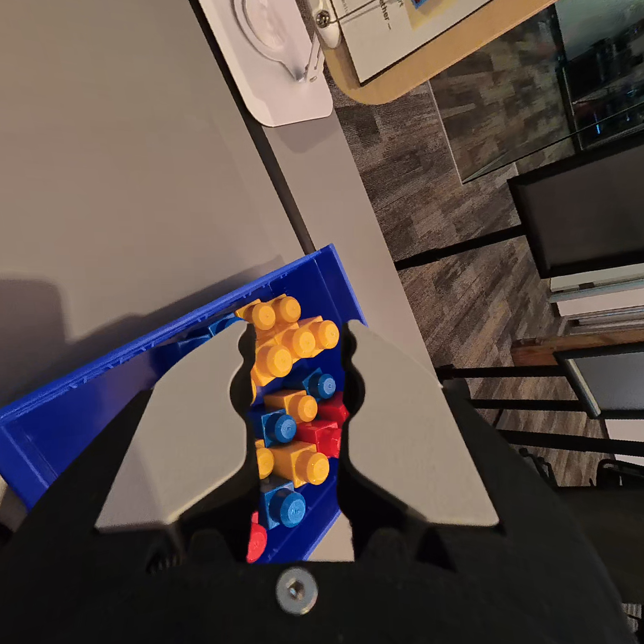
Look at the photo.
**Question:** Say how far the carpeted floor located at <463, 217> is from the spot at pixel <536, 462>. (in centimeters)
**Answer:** 190.8 cm

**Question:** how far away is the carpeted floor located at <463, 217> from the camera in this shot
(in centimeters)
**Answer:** 259.0 cm

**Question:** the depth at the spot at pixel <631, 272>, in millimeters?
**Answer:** 3436 mm

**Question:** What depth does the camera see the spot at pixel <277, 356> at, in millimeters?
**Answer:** 281 mm

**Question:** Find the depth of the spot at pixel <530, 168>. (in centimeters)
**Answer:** 386.6 cm

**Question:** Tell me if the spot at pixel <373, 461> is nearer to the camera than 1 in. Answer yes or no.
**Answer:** No

